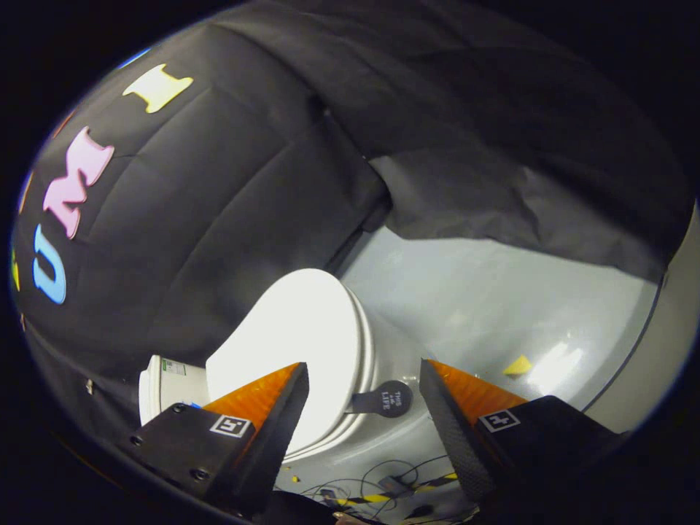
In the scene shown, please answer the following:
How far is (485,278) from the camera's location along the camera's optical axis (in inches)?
24.27

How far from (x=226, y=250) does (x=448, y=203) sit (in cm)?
72.0

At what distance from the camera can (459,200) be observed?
67.1 centimetres

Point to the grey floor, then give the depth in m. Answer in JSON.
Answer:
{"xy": [495, 306], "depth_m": 0.555}

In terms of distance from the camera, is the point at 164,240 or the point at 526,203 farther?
the point at 164,240

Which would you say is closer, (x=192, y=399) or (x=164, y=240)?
(x=192, y=399)

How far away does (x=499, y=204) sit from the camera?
56.9 cm

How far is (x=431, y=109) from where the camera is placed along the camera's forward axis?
0.422 metres

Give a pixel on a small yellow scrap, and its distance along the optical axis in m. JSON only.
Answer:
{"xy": [518, 365], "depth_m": 0.403}

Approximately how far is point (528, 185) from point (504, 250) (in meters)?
0.248

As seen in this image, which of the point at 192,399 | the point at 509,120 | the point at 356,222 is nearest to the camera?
the point at 509,120

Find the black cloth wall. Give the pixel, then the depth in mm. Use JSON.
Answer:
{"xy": [197, 219], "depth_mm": 578}

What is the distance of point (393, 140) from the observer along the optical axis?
603 millimetres

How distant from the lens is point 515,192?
19.26 inches

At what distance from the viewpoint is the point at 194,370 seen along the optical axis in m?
0.449

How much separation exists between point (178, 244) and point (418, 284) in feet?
2.529

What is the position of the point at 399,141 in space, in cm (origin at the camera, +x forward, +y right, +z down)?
(59.5, 13.7, -39.9)

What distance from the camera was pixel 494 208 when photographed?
1.962 ft

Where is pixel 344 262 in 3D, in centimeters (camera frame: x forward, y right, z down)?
(103.3, -2.4, 0.1)

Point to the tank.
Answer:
(162, 386)

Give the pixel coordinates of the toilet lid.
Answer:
(299,343)

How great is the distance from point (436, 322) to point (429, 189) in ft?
1.576
